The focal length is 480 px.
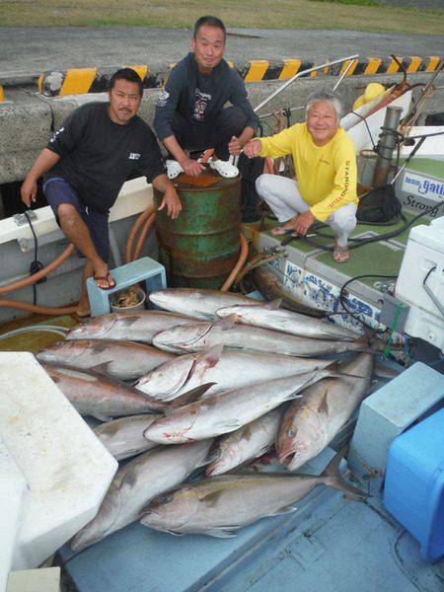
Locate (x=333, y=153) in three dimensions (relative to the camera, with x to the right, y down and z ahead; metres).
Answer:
(0.99, -1.27, 4.23)

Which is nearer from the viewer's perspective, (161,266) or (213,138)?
(161,266)

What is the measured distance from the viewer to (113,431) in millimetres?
2857

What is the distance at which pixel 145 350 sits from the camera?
11.6ft

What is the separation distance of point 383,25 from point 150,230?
22772 mm

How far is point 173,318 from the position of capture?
12.7 feet

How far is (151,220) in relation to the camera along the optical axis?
15.7ft

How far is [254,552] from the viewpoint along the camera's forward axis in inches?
98.8

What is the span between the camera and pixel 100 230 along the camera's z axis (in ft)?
15.1

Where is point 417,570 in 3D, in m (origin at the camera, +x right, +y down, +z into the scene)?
(1.04, 1.46, 2.52)

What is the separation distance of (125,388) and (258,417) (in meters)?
0.88

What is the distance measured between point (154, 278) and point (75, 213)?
0.89 metres

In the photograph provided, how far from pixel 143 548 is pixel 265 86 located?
708cm

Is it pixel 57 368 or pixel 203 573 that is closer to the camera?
pixel 203 573

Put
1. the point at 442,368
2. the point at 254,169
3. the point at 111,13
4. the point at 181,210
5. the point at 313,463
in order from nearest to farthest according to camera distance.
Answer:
the point at 313,463, the point at 442,368, the point at 181,210, the point at 254,169, the point at 111,13

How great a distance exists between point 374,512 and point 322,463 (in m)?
0.39

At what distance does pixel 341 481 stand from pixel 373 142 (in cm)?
453

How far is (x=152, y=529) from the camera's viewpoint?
2555 mm

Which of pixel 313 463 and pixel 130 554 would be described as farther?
pixel 313 463

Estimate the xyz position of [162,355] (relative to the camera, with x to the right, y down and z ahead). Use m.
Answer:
(-0.44, 0.44, 3.50)

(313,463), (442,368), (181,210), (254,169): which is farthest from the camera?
(254,169)

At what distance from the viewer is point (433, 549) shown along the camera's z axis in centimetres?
251

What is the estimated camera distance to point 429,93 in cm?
553
